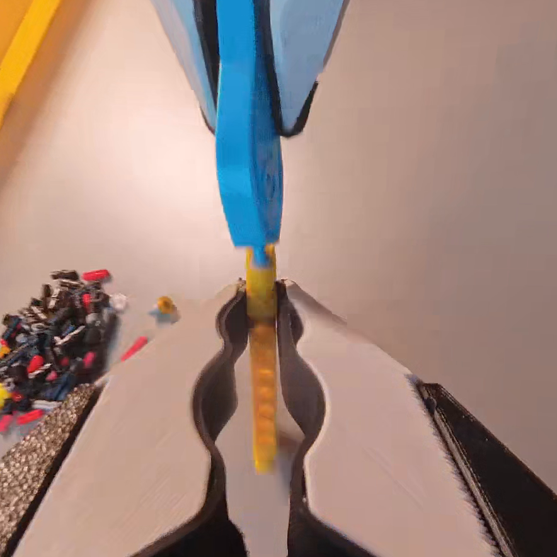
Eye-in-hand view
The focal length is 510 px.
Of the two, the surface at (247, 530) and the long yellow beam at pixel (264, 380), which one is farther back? the surface at (247, 530)
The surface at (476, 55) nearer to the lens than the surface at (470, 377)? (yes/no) no
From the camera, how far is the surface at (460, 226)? 7.7 in
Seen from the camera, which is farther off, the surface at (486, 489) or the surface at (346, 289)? the surface at (346, 289)
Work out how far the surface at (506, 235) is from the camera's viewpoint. 7.3 in
